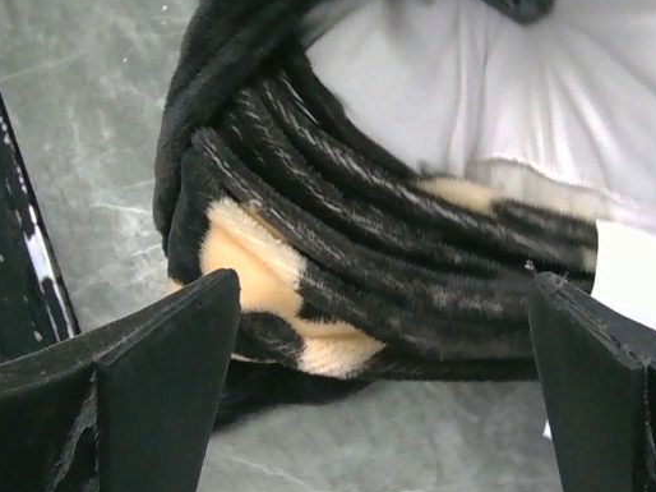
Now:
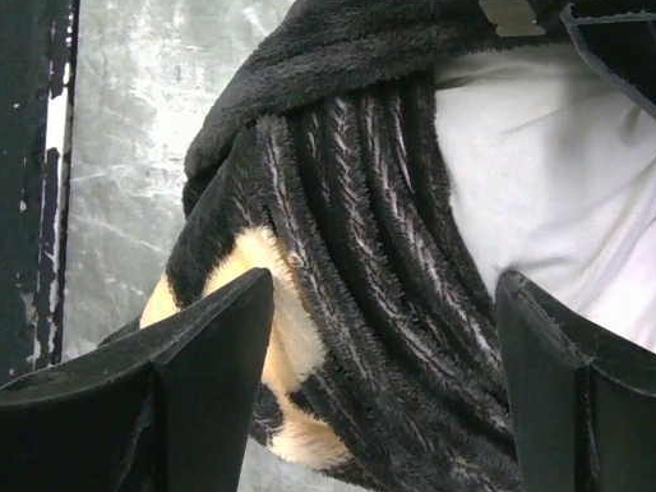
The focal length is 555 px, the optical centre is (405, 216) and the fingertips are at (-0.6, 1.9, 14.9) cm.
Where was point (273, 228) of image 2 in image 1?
[231, 195]
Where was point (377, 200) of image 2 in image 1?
[296, 140]
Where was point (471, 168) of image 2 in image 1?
[347, 81]
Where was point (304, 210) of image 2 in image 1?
[248, 172]
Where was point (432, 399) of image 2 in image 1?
[397, 257]
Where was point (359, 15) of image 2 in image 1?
[226, 19]
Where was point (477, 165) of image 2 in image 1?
[350, 77]
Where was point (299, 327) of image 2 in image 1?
[281, 255]
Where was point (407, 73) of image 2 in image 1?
[277, 44]
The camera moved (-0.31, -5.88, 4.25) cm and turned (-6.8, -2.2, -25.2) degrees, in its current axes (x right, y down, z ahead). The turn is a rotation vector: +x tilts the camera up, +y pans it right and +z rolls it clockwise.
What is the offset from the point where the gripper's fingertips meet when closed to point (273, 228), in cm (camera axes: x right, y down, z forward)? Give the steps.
Same point in image 1: (231, 195)
Lens distortion: small
Corrected for the turn = (231, 195) rotated by (6.8, 2.2, 25.2) degrees = (290, 63)
Shift in y = 63 - 228 = -165 px
Pixels from centre = 63 - 216 = -153 px
Depth = (focal length * move down - pixels from centre * move ahead) / shift = (555 * (-5.88) - (-153) * 4.25) / (-165) = (-3263.4 - (-650.25)) / (-165) = -2613.15 / (-165) = 15.8 cm
Right of the camera = (x - centre x) * depth / focal length = (273 - 405) * 15.8 / 555 = -3.8 cm
Down from the camera = (y - centre y) * depth / focal length = (228 - 216) * 15.8 / 555 = 0.3 cm
From the fingertips = (right, down, depth) - fingertips = (-3.8, 0.3, 15.8) - (-0.6, 1.9, 14.9) = (-3.2, -1.6, 0.9) cm
Is that point where the fingertips would close? no
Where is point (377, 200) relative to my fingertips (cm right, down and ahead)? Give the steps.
Same point in image 1: (296, 140)
Lens distortion: small
Corrected for the turn = (296, 140) rotated by (6.8, 2.2, 25.2) degrees = (373, 38)
Shift in y = 38 - 200 = -162 px
Pixels from centre = 38 - 216 = -178 px
Depth = (focal length * move down - pixels from centre * move ahead) / shift = (555 * (-5.88) - (-178) * 4.25) / (-162) = (-3263.4 - (-756.5)) / (-162) = -2506.9 / (-162) = 15.5 cm
Right of the camera = (x - centre x) * depth / focal length = (377 - 405) * 15.5 / 555 = -0.8 cm
Down from the camera = (y - centre y) * depth / focal length = (200 - 216) * 15.5 / 555 = -0.4 cm
From the fingertips = (right, down, depth) - fingertips = (-0.8, -0.4, 15.5) - (-0.6, 1.9, 14.9) = (-0.2, -2.3, 0.6) cm
Is that point where the fingertips would close? no
